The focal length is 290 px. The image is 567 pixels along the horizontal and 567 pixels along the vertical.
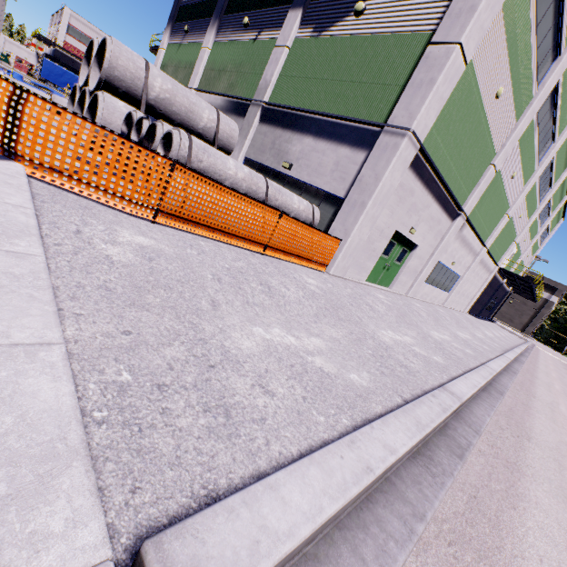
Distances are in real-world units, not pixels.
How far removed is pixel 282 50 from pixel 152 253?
13.8 metres

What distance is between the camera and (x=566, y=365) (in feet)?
101

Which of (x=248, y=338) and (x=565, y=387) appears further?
(x=565, y=387)

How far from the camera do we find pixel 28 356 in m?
1.62

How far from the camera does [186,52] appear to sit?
2077 cm

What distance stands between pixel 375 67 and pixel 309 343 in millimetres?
10558

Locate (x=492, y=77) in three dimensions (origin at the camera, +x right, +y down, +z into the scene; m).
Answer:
(7.54, -7.43, 10.64)

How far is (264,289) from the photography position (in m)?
5.59

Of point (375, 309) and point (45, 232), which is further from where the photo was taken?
point (375, 309)

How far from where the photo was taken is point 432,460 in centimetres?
294

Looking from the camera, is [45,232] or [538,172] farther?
[538,172]

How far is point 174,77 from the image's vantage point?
2167 cm

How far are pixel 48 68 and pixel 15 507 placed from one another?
150 feet

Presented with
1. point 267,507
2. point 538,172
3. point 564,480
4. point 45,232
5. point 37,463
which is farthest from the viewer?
point 538,172

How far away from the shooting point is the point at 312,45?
12.5 meters

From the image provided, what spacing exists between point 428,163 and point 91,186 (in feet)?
35.1

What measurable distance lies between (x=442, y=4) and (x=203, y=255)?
1090cm

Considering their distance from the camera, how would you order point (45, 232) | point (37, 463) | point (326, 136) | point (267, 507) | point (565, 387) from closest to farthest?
point (37, 463)
point (267, 507)
point (45, 232)
point (326, 136)
point (565, 387)

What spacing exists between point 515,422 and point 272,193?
777 centimetres

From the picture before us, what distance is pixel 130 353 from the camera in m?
2.69

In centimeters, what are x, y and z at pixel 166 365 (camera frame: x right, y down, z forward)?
(-112, 79, 277)

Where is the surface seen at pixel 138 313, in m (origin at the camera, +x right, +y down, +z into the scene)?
(-1.65, 0.35, 3.29)

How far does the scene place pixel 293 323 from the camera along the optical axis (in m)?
5.25
